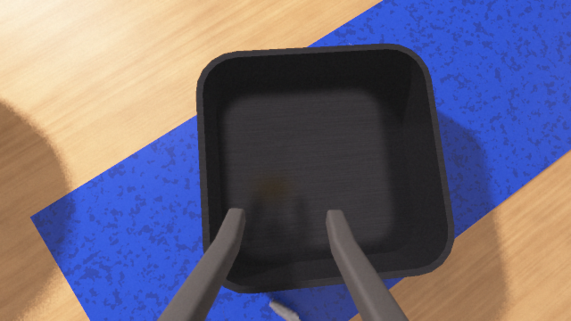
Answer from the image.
> distance camera the plug at x=284, y=310
Reply in plain English.
About 18.0 centimetres from the camera.
> Estimate, in the real 3D scene, the distance from the plug at x=284, y=310 to point x=525, y=254. Reply in plain English.
20.6 centimetres
> Work out how far the tray at x=320, y=159 is from the camera's viewpoint. Reply in plain English.
That's 20.0 centimetres.
> What distance separates point x=312, y=35 from the camera? Reply in plain English.
Roughly 21.6 centimetres from the viewpoint.
> Quick one: depth of point x=180, y=242? Reply in plain English.
Roughly 19.0 centimetres from the viewpoint.
> Along the viewing direction, how far away is point x=508, y=165? Reply in plain English.
Somewhere near 21.0 centimetres.
